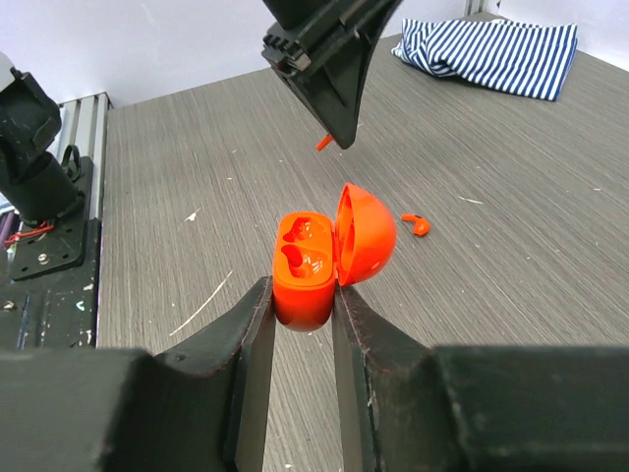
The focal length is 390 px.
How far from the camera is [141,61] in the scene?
0.646 metres

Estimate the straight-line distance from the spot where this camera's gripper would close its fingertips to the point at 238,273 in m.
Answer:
0.220

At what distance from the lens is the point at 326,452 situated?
0.249m

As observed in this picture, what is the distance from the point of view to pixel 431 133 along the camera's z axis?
474 mm

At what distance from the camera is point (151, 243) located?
1.312ft

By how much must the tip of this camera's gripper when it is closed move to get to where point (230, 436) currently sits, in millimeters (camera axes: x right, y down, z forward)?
(-12, 17, -81)

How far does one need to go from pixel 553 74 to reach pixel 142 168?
22.10 inches

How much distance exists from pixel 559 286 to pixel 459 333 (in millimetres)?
96

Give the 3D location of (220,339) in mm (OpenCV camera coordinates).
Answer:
(-20, 22, 86)

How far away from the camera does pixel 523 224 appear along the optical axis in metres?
0.359

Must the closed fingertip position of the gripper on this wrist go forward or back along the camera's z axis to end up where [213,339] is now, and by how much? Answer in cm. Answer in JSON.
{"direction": "back", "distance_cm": 6.3}

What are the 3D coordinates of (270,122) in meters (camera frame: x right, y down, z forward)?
(-0.053, -0.163, 0.534)

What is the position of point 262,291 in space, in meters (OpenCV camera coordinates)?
(-0.015, 0.017, 0.127)

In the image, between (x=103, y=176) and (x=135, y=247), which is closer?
(x=135, y=247)

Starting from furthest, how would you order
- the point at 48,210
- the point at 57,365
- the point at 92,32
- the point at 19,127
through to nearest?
the point at 92,32
the point at 48,210
the point at 19,127
the point at 57,365

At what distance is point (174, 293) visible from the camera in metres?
0.352

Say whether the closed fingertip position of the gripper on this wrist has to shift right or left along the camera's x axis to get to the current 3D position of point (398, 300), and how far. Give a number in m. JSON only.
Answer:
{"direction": "right", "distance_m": 0.076}

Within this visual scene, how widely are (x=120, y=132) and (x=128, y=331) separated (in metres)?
0.358

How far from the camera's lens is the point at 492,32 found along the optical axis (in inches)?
23.48

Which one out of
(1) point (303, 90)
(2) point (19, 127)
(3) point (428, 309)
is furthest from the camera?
(2) point (19, 127)

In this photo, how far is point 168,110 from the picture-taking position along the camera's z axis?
0.595m

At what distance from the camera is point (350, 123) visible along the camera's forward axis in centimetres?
31.7

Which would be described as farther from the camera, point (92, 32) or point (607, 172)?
point (92, 32)

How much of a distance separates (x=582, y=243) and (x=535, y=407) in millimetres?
378

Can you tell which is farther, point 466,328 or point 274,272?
point 466,328

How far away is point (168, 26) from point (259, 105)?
0.730 feet

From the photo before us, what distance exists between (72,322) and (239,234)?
169mm
